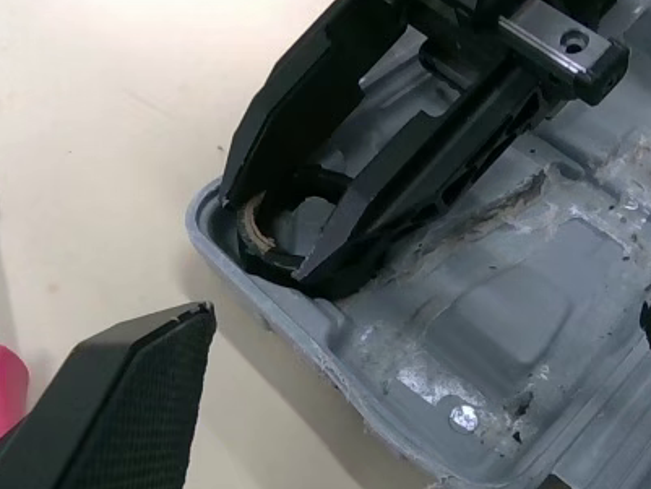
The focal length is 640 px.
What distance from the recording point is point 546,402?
16.7 cm

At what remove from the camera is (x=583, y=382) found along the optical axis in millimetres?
164

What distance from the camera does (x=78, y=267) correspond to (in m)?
0.22

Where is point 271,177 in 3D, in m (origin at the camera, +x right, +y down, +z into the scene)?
(-0.016, -0.019, 0.188)

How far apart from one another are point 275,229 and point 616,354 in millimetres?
103

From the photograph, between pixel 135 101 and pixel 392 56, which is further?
pixel 135 101

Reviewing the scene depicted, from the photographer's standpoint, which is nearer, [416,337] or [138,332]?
[138,332]

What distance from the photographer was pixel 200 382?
0.10 meters

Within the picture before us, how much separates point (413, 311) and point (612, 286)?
62 mm

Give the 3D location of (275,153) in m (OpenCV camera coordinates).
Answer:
(-0.014, -0.025, 0.184)

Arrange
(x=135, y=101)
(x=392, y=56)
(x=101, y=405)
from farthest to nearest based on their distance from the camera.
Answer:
1. (x=135, y=101)
2. (x=392, y=56)
3. (x=101, y=405)

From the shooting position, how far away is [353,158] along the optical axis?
217 millimetres

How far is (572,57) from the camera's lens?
142 millimetres

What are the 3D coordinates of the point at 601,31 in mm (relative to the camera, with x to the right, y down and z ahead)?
(75, -58, 172)

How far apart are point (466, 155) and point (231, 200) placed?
0.07 metres

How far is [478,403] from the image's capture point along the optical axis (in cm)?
16.9

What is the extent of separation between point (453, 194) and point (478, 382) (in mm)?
52

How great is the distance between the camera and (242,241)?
0.612ft

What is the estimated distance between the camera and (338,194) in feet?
0.64

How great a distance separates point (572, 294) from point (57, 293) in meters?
0.16

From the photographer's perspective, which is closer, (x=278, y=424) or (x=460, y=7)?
(x=460, y=7)

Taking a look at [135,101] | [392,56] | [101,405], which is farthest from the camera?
[135,101]

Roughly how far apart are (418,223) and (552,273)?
1.86 inches
